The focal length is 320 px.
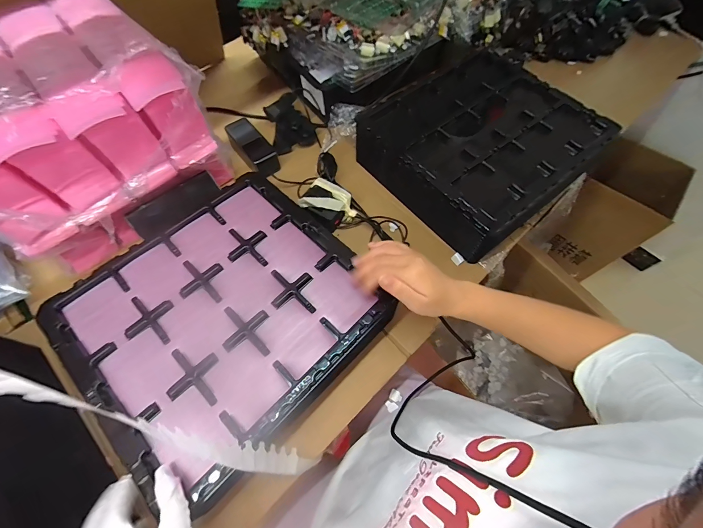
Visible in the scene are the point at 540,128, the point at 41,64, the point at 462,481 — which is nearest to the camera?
the point at 462,481

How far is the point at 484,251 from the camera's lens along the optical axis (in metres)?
0.53

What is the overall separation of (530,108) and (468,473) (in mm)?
616

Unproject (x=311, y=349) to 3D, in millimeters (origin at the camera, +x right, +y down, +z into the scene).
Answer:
(-53, 114, 426)

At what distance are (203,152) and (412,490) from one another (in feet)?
1.86

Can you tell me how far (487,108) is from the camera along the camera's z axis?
0.61 m

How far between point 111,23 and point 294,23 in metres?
0.32

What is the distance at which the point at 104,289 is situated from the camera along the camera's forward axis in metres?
0.45

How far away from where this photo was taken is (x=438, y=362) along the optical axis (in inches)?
30.14

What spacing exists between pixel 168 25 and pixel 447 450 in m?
0.89

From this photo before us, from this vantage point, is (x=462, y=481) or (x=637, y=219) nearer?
(x=462, y=481)

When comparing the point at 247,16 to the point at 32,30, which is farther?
the point at 247,16

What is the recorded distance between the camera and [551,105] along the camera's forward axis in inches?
24.05

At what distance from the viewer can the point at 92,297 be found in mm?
445

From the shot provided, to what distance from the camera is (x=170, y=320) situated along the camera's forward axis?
1.437 feet

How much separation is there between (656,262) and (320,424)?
151.3cm

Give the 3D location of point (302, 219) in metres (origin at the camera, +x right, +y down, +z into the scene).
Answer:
(-0.079, -0.072, 0.515)

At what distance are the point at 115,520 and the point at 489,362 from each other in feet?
3.41

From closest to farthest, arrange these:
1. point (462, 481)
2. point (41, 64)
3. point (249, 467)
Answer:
point (462, 481)
point (249, 467)
point (41, 64)

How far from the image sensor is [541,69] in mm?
874

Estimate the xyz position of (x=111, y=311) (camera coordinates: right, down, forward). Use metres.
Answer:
(-0.329, 0.065, 0.438)

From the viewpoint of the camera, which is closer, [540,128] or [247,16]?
[540,128]

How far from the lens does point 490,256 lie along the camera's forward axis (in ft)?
1.90
